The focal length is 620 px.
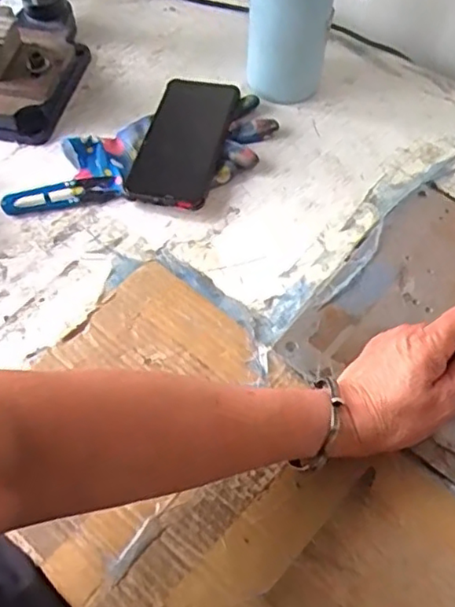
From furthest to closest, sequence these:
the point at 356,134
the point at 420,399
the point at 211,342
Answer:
the point at 356,134, the point at 211,342, the point at 420,399

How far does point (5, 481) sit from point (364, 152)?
443 millimetres

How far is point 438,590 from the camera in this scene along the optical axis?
0.40 metres

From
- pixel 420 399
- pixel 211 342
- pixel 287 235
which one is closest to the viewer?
pixel 420 399

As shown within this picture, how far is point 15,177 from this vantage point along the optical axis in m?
0.57

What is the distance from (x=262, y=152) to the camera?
1.936 feet

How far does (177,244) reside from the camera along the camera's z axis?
53.8 centimetres

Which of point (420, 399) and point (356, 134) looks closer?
point (420, 399)

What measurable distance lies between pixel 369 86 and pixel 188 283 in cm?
31.1

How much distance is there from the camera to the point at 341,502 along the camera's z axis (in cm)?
42.3

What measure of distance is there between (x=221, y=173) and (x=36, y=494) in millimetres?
348

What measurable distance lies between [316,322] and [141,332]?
0.453 feet

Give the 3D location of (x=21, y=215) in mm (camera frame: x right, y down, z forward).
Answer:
(-183, -78, 548)

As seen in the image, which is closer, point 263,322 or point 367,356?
point 367,356

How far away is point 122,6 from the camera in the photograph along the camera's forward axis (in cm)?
70.9

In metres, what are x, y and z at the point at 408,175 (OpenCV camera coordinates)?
(0.172, -0.122, 0.584)

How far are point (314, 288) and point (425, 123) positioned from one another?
0.23 meters

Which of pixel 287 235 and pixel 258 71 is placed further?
pixel 258 71

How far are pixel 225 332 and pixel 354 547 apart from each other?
181mm

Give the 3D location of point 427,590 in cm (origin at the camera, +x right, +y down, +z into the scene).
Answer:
(12.7, 18.2, 39.5)

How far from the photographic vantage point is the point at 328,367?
1.539 feet

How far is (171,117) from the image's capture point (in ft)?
1.98

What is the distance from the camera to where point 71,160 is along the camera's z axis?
570 mm
